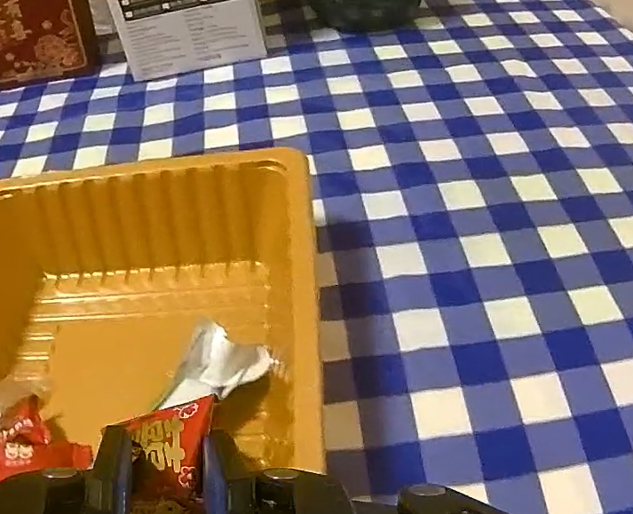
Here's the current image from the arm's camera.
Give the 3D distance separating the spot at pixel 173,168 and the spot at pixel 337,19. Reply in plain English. 12.5 inches or so.
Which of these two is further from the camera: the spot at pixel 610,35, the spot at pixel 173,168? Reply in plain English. The spot at pixel 610,35 is farther.
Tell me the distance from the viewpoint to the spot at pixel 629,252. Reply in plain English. 14.9 inches, roughly.
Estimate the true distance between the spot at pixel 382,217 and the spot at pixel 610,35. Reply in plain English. 14.6 inches or so.
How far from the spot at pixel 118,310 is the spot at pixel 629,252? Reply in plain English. I'd say 12.3 inches.
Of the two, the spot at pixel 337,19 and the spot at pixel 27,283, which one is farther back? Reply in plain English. the spot at pixel 337,19
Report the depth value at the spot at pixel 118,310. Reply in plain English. 14.7 inches, roughly.
